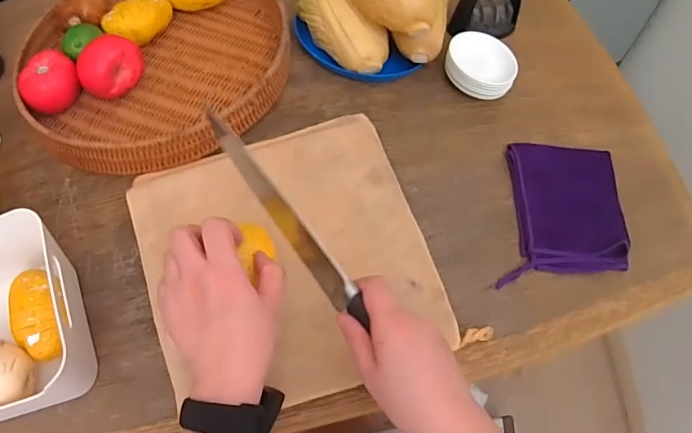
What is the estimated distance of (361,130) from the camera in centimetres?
54.5

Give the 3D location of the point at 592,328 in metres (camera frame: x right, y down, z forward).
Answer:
(0.274, 0.110, 0.492)

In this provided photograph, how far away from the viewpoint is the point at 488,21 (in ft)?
2.092

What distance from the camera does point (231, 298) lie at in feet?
1.146

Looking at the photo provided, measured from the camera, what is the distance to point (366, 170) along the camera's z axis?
1.689 feet

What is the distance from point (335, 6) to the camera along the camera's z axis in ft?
1.804

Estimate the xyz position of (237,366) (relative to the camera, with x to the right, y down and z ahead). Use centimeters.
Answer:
(-7.4, 10.5, 33.5)

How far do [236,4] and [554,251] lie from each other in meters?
0.512

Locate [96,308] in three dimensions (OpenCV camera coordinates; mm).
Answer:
(-243, 89, 443)

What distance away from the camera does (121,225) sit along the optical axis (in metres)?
0.487

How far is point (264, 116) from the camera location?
562 mm

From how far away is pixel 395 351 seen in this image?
0.335 meters

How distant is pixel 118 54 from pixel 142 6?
0.101 meters

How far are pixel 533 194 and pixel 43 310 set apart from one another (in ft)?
1.667

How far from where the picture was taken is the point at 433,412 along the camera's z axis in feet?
1.047
